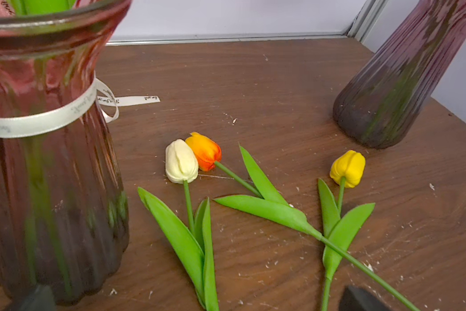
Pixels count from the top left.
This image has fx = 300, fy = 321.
- Does nudging the yellow tulip at <348, 167> on its left side, as the camera sees it, move it farther or closer, relative to the orange tulip at <205, 148>?
A) farther
B) closer
- A
- After swapping the positions of the yellow tulip at <348, 167> and the orange tulip at <205, 148> in an editor, which side of the orange tulip at <205, 148> is the yellow tulip at <348, 167> on, left or right?
A) right
B) left
- B
